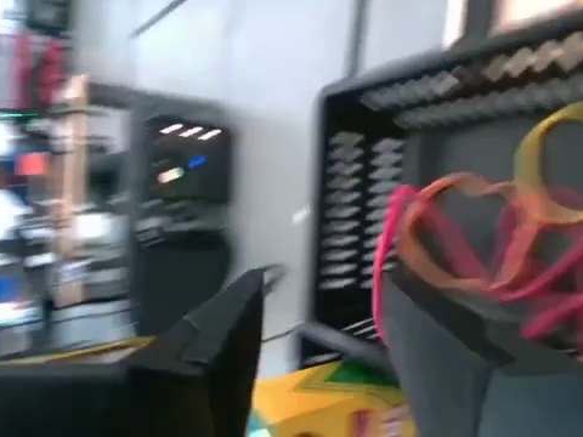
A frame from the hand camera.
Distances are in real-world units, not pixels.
distance from pixel (151,149) to pixel (528,114) is roughly 2237 millimeters
Pixel (151,149) lies at roughly 2185 millimeters from the camera.
For pixel (528,114) versus pixel (332,242), the deeper object is pixel (332,242).
